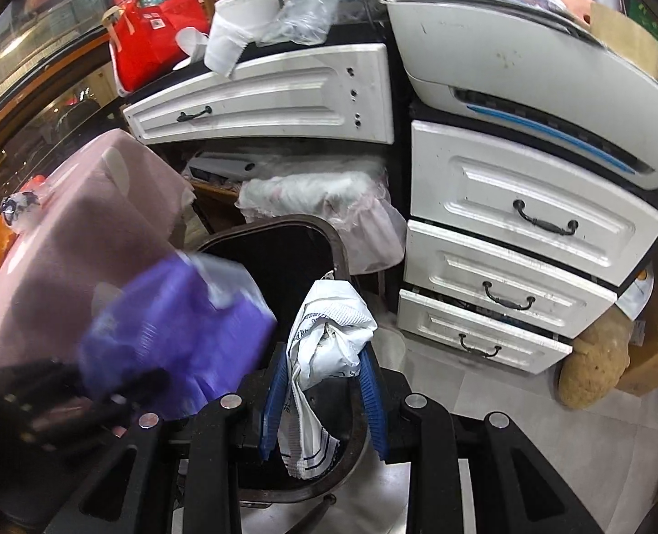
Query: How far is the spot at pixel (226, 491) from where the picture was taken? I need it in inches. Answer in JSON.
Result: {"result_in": 1.7}
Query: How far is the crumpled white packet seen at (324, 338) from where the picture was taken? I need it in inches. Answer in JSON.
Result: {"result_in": 4.4}
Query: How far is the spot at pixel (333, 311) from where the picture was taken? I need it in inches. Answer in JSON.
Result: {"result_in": 4.4}
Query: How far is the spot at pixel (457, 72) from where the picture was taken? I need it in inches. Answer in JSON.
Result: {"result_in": 8.9}
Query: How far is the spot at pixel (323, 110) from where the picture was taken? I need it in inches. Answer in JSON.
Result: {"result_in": 14.5}
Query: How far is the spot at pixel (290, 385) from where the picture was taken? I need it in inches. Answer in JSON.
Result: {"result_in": 3.9}
